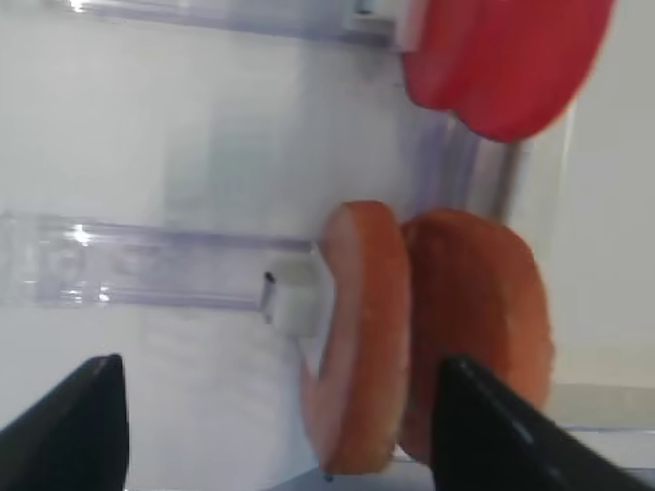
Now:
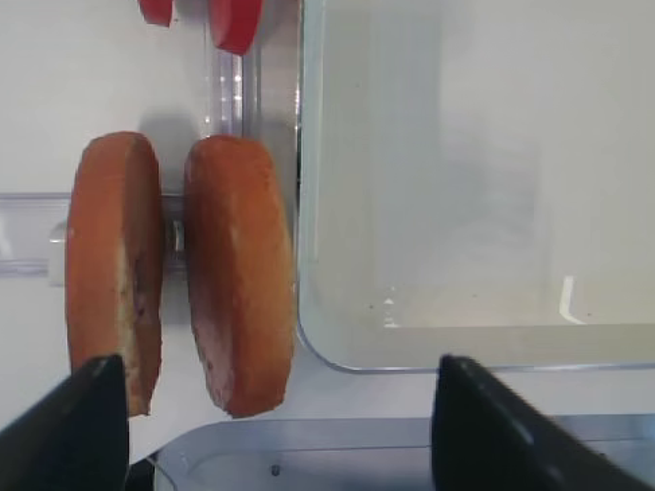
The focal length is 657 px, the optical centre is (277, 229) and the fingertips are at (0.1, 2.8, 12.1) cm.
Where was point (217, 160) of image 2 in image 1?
[474, 242]
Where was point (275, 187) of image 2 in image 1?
[539, 278]
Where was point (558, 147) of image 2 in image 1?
out of view
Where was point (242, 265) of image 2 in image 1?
[515, 351]
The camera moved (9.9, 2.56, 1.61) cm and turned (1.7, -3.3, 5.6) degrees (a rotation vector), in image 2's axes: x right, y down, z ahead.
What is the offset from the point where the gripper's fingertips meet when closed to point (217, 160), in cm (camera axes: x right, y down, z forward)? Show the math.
Same point in image 1: (474, 242)
Lens distortion: small
Without the rotation = (474, 242) rotated by (-1.7, 3.3, -5.6) degrees = (517, 240)
Parallax in x = 517 - 217 = 300 px
Pixels from centre = 517 - 277 = 240 px
Depth = (focal length * move right - pixels from centre * move ahead) / parallax = (657 * 9.9 - 240 * 1.61) / 300 = (6504.3 - 386.4) / 300 = 6117.9 / 300 = 20.4 cm
Right of the camera = (x - centre x) * depth / focal length = (217 - 277) * 20.4 / 657 = -1.9 cm
Down from the camera = (y - centre y) * depth / focal length = (160 - 229) * 20.4 / 657 = -2.1 cm
Offset = (right, down, depth) - fingertips = (-1.9, -2.1, 20.4) - (0.1, 2.8, 12.1) = (-2.0, -4.9, 8.3) cm
Between the fingers? no
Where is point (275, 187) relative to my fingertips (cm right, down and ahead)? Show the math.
Same point in image 1: (539, 278)
Lens distortion: small
Without the rotation = (539, 278) rotated by (-1.7, 3.3, -5.6) degrees = (589, 271)
Parallax in x = 589 - 275 = 314 px
Pixels from centre = 589 - 277 = 312 px
Depth = (focal length * move right - pixels from centre * move ahead) / parallax = (657 * 9.9 - 312 * 1.61) / 314 = (6504.3 - 502.32) / 314 = 6001.98 / 314 = 19.1 cm
Right of the camera = (x - centre x) * depth / focal length = (275 - 277) * 19.1 / 657 = -0.1 cm
Down from the camera = (y - centre y) * depth / focal length = (187 - 229) * 19.1 / 657 = -1.2 cm
Offset = (right, down, depth) - fingertips = (-0.1, -1.2, 19.1) - (0.1, 2.8, 12.1) = (-0.2, -4.0, 7.0) cm
Between the fingers? no
